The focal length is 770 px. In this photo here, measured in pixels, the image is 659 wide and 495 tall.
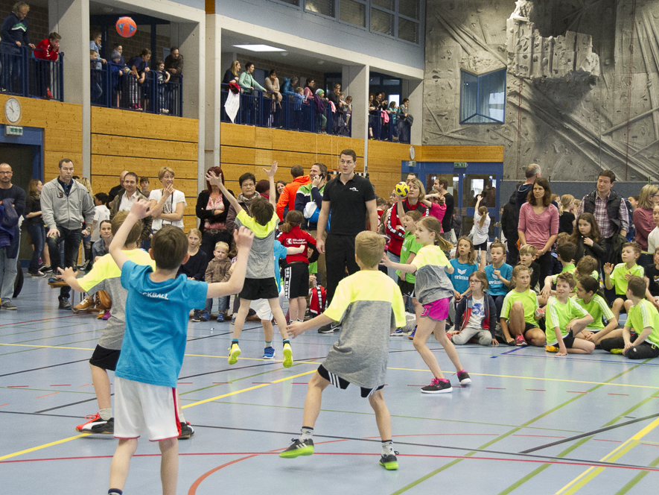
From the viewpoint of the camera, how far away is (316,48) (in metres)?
23.4

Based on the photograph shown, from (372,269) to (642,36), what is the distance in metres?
23.9

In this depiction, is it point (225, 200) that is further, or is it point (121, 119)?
point (121, 119)

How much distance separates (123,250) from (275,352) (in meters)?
3.65

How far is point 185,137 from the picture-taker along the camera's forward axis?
1905 cm

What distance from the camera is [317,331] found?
995cm

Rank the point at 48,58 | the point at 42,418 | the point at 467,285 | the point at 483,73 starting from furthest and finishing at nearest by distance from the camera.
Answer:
1. the point at 483,73
2. the point at 48,58
3. the point at 467,285
4. the point at 42,418

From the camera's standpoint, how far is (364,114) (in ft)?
85.4

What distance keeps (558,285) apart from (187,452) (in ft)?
17.7

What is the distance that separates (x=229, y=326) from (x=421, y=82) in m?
20.6

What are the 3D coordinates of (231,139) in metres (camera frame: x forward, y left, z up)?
(20.29, 2.55, 2.83)

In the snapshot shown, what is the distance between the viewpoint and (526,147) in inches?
1080

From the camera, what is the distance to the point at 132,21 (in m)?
16.3

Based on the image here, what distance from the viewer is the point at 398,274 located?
1003cm

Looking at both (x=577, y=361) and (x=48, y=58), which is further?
(x=48, y=58)

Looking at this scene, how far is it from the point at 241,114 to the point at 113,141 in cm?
468

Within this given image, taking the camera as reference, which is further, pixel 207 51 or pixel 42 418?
pixel 207 51

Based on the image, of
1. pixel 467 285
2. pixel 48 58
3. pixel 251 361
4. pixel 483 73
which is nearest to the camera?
pixel 251 361

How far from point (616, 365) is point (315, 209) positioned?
4.60m

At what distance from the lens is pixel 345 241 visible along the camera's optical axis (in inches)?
351

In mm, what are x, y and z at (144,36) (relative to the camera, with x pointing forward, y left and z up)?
(21516, 5116, 5829)

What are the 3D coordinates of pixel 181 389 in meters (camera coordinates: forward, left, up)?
(6.48, 1.24, -1.18)

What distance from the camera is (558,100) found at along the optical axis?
26694 millimetres
